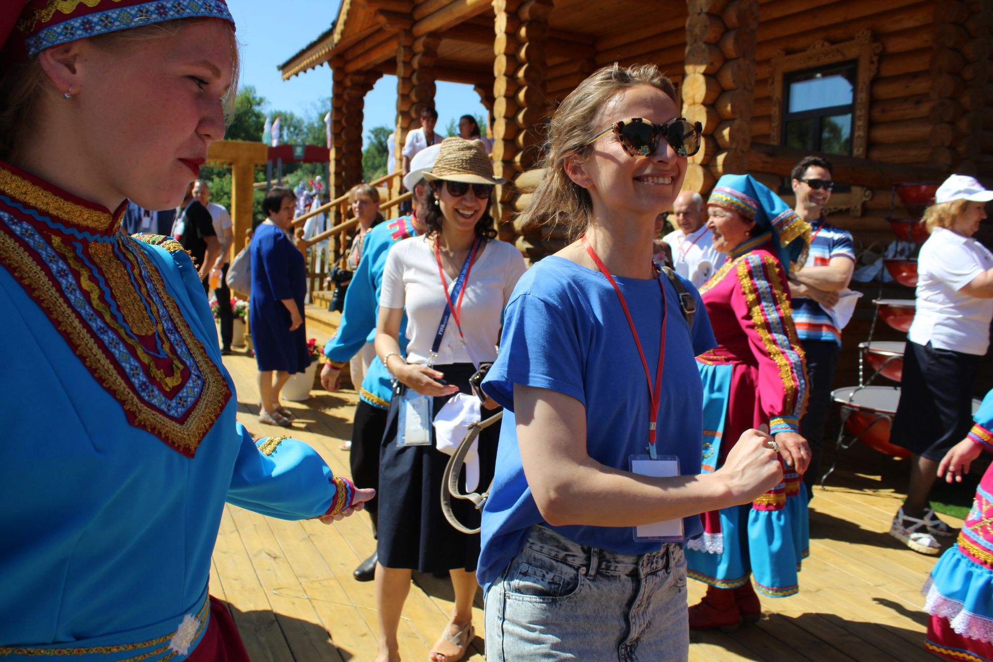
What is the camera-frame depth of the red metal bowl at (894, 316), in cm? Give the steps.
Opposite edges: (873, 302), (915, 302)
True size parallel to the image plane ≈ 31.2 cm
Size in pixels = 915 − 873 = 42 px
Focal length ≈ 730 px
Depth = focal length × true size ÷ size in pixels = 730 × 31.2 ÷ 42 = 542.3 cm
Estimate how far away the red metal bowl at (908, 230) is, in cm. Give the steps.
Opposite edges: (888, 218), (928, 236)
True size parallel to the image plane ≈ 37.3 cm
Size in pixels = √((928 − 888)² + (236 − 218)²) = 44 px
Depth = focal length × true size ÷ size in pixels = 730 × 37.3 ÷ 44 = 618.8 cm
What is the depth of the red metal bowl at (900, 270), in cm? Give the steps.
Opposite edges: (883, 262), (917, 262)
True size parallel to the image plane ≈ 26.7 cm
Size in pixels = 917 − 883 = 34 px
Depth = focal length × true size ÷ size in pixels = 730 × 26.7 ÷ 34 = 573.3 cm
